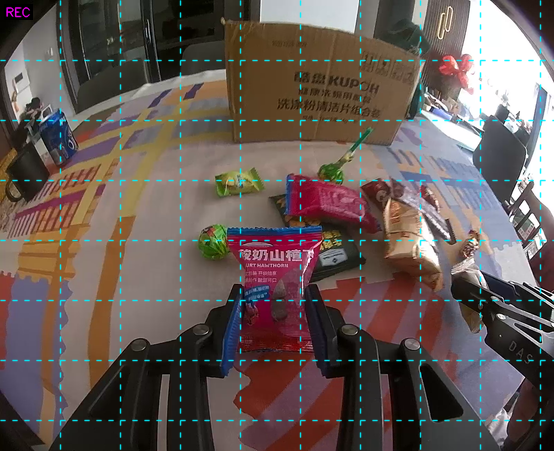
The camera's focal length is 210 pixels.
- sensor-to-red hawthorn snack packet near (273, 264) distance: 0.108 metres
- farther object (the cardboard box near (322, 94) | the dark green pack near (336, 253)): The cardboard box
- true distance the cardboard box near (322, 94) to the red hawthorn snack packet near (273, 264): 0.194 metres
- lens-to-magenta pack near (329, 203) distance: 0.155 metres
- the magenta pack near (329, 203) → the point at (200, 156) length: 0.160 metres
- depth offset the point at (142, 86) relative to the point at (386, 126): 0.235 metres
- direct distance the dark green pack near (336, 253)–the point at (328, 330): 0.078 metres
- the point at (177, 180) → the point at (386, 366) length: 0.227 metres
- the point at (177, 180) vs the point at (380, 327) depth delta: 0.072 metres
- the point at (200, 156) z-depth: 0.225 metres
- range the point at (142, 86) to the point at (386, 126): 0.712 metres
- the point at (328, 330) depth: 0.076 metres
